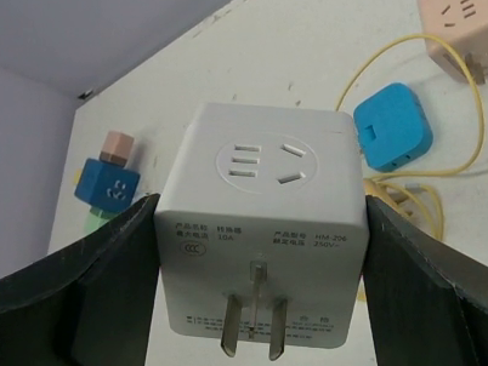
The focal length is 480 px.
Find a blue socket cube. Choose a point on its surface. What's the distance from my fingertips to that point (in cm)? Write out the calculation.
Where the fingertips would meet: pixel (261, 209), depth: about 14.9 cm
Blue socket cube: pixel (106, 187), depth: about 63.6 cm
Forward = object depth - fingertip depth = 63.6 - 14.9 = 48.7 cm
Right of the fingertips: about -21.2 cm
Down from the fingertips: about 2.9 cm
Straight-line distance = sqrt(forward^2 + right^2 + down^2) = sqrt(48.7^2 + (-21.2)^2 + 2.9^2) = 53.2 cm
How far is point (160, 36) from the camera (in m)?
0.77
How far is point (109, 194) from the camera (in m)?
0.64
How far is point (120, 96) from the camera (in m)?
0.80
